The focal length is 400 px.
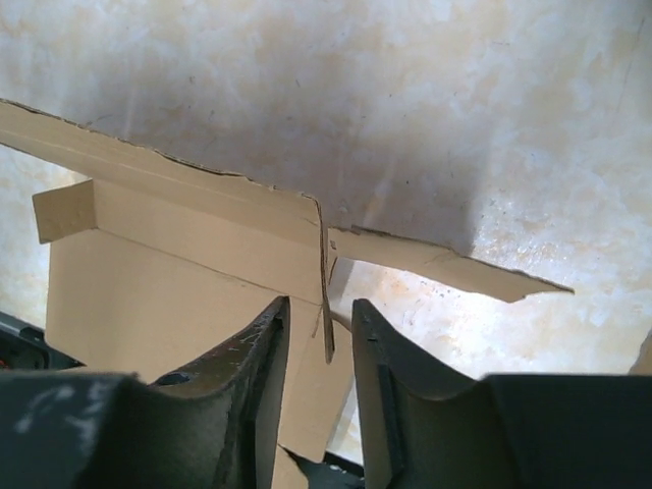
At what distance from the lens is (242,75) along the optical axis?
1.202ft

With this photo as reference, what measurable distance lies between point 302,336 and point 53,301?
0.312 m

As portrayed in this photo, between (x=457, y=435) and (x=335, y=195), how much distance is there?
336mm

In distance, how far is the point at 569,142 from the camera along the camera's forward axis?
0.319 meters

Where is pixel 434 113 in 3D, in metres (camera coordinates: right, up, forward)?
(0.092, 0.114, 0.337)

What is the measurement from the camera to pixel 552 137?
32.1cm

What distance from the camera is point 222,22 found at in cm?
35.9

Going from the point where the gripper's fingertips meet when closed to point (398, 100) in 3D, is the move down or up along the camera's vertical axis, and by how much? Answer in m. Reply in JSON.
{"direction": "up", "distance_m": 0.146}

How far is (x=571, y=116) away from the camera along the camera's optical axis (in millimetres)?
315

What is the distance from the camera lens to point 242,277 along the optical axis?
41.3 centimetres

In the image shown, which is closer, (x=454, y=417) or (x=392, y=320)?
(x=454, y=417)

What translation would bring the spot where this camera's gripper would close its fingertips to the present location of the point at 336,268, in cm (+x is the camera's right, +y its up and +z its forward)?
(1.4, 0.0, 24.1)

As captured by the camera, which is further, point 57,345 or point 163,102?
point 57,345

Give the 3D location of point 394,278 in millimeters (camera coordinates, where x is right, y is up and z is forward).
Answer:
(65, -29, 379)

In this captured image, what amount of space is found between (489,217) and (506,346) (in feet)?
0.408

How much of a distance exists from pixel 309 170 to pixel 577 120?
226 mm

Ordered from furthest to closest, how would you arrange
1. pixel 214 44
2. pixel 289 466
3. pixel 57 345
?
pixel 57 345 > pixel 289 466 > pixel 214 44

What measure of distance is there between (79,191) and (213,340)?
20.8cm

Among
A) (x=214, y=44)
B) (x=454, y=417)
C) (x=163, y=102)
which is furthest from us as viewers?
(x=163, y=102)

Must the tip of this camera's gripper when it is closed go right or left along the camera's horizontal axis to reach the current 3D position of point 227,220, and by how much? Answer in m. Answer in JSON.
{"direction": "left", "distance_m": 0.095}

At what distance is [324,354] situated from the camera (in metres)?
0.415

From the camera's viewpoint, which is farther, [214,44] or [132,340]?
[132,340]

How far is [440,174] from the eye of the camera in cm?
34.8

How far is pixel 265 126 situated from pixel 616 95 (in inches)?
11.39

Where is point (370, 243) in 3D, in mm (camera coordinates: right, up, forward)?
(41, 4, 372)

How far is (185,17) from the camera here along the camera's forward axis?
365 millimetres

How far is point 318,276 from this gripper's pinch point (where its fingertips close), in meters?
0.244
